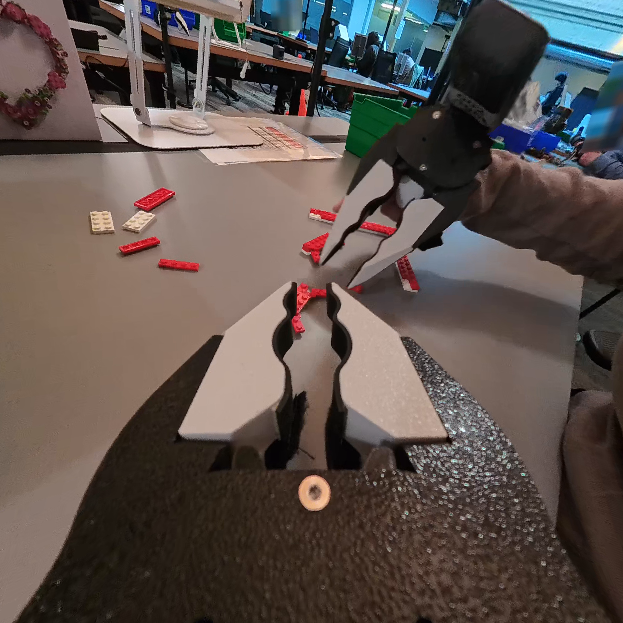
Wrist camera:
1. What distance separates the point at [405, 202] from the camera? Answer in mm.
Maybe 251 mm.
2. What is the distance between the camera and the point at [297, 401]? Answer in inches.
Approximately 7.0 in.
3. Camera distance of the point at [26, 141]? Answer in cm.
That's 31.0 cm.
